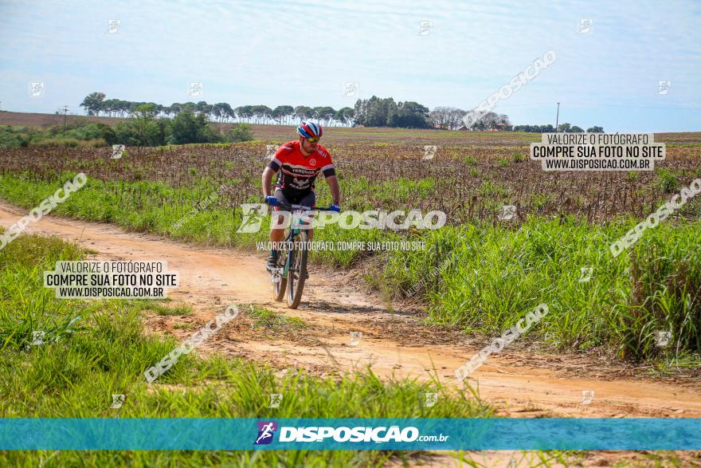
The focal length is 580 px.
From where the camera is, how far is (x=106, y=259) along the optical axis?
1111 centimetres

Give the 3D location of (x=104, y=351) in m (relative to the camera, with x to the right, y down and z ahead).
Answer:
(-2.26, 1.08, 5.37)

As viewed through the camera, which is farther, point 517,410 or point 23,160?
point 23,160

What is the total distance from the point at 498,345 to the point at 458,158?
25431 millimetres

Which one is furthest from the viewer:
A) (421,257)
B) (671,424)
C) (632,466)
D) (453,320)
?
(421,257)

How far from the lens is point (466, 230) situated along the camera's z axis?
32.1 feet

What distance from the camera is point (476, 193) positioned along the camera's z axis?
15312mm

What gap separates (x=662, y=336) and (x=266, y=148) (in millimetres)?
37593

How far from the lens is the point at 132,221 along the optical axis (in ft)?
52.9

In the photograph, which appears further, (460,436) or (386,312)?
(386,312)

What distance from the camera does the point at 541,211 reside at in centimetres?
1184

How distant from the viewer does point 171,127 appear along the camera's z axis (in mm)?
61750

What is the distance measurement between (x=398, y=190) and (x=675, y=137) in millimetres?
71675

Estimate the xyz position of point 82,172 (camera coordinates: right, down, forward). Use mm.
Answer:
(-10663, -2440, 23234)

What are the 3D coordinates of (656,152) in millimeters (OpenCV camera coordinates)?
(17437, -4626, 33250)

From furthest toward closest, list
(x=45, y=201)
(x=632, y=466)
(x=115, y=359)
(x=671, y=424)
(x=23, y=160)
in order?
(x=23, y=160) → (x=45, y=201) → (x=115, y=359) → (x=671, y=424) → (x=632, y=466)

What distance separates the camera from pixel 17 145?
4662 cm

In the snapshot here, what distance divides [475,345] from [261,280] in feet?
16.1

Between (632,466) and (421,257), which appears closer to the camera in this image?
(632,466)

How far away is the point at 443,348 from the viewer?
22.0 ft

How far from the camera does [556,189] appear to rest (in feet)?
51.3

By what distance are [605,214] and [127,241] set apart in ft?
35.4

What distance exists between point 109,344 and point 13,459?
1.92 metres
